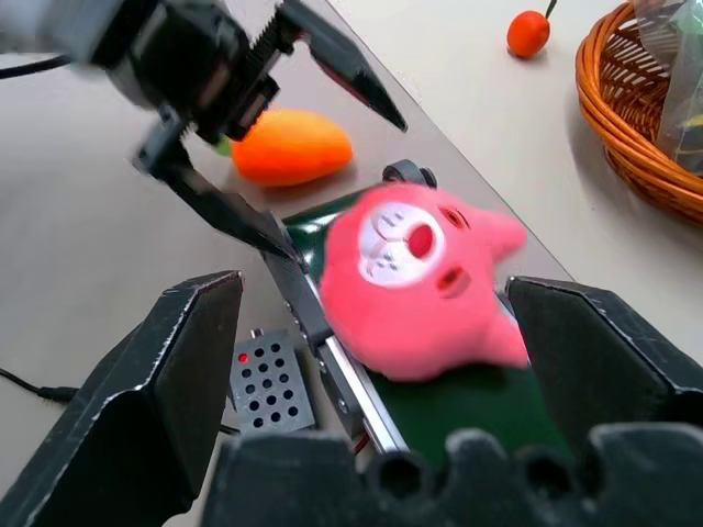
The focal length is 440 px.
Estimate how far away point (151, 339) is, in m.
0.064
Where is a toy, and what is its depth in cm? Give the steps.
Position in the image: (413, 255)
Edges: (422, 185), (425, 379)
Span in pixels = √((425 - 422)² + (379 - 185)²) = 194 px
True span ≈ 9.9 cm
Depth = focal length × true span / span in pixels = 440 × 9.9 / 194 = 22.5 cm
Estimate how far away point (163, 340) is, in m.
0.064
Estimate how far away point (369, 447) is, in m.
0.250
